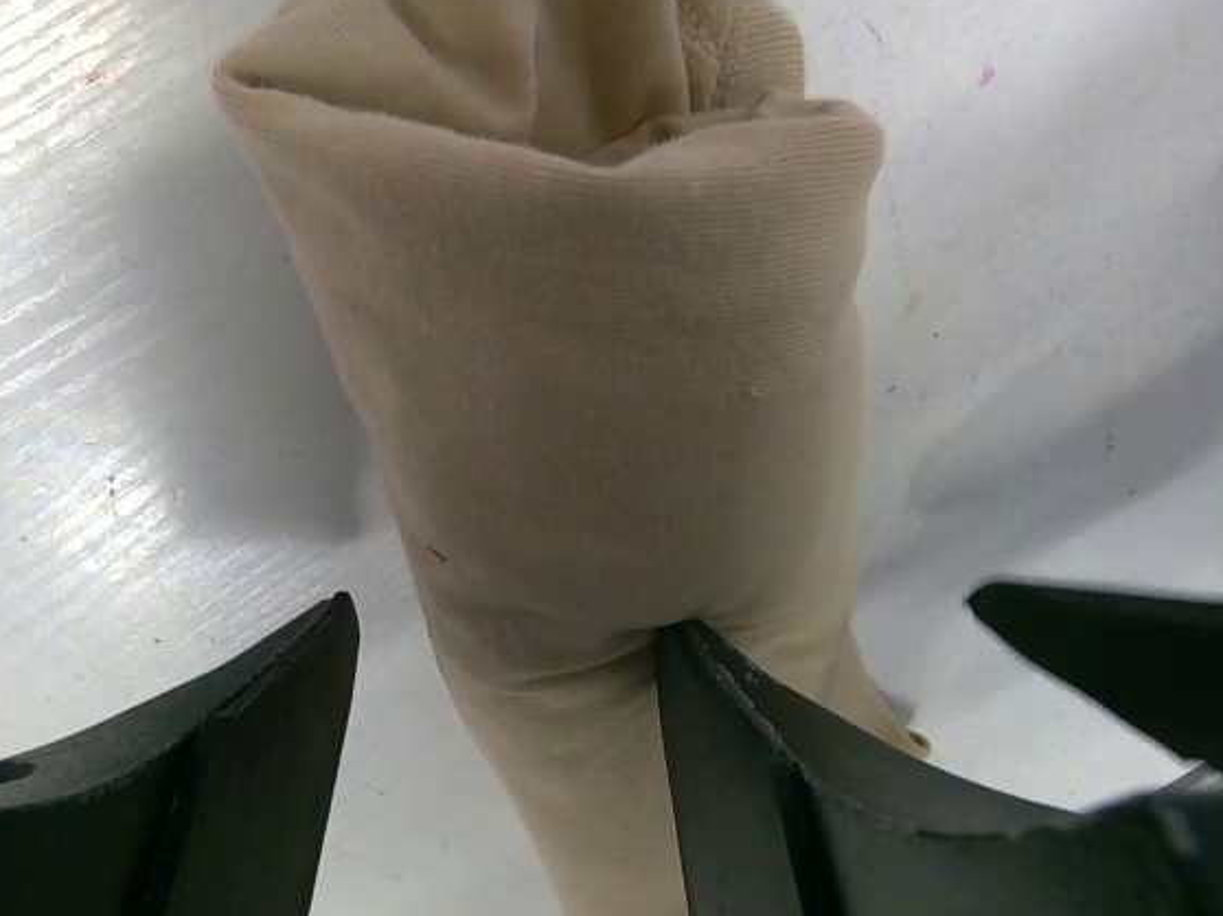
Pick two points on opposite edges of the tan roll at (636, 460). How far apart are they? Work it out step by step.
Real span ≈ 7.7 cm
Opposite edges: (406, 551), (863, 372)
Span in pixels = √((863 − 406)² + (551 − 372)²) = 491 px
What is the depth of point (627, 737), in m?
0.153
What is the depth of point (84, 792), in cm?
6.6
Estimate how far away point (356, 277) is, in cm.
11.2
